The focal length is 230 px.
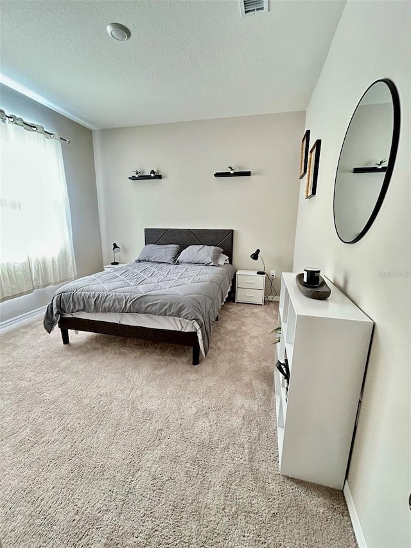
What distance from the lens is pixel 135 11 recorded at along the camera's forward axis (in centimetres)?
167

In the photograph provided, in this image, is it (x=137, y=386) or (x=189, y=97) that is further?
(x=189, y=97)

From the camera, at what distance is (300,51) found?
6.73 feet

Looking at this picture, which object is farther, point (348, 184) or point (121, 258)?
point (121, 258)

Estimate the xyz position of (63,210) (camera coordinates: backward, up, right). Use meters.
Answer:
(-3.30, 0.91, -2.04)

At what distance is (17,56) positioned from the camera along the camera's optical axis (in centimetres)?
213

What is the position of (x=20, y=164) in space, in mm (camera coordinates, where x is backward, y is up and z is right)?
(-2705, 1281, -2173)

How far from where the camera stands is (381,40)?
103 cm

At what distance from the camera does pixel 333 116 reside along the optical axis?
1755mm

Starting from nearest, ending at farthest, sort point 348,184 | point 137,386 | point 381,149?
1. point 381,149
2. point 348,184
3. point 137,386

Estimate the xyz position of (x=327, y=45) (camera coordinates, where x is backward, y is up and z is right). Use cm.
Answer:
(-196, 195, 104)

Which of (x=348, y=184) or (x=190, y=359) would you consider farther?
(x=190, y=359)

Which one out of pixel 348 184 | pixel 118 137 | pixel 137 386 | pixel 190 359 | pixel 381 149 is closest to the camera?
pixel 381 149

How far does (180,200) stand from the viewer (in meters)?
3.80

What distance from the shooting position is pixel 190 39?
75.6 inches

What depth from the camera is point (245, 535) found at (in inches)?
37.9

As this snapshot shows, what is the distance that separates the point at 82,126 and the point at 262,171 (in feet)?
9.68

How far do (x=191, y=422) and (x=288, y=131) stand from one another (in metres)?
3.66

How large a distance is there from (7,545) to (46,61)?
11.2 feet

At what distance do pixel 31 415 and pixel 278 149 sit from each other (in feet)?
12.9

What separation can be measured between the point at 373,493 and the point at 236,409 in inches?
33.2

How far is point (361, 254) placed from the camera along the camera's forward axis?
1.12 meters

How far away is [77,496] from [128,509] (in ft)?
0.87
